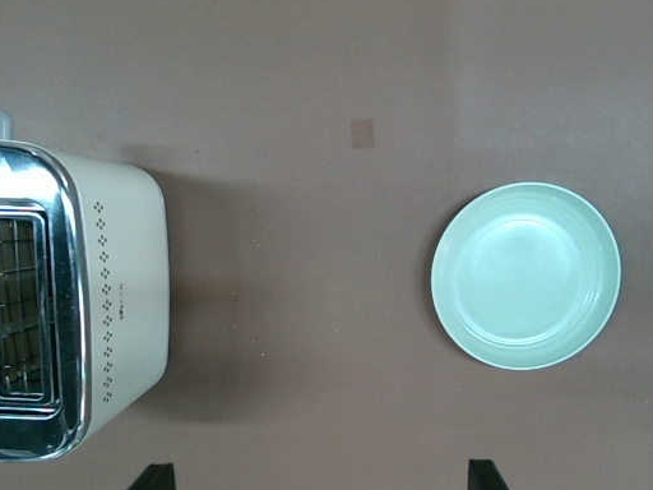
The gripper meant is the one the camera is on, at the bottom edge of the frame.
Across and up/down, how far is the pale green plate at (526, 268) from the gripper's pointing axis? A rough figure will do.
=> 19 cm to the right, 5 cm up.
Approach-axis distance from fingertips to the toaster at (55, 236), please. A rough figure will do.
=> About 20 cm.
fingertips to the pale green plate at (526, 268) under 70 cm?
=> Yes.
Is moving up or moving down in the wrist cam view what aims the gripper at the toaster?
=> Up.
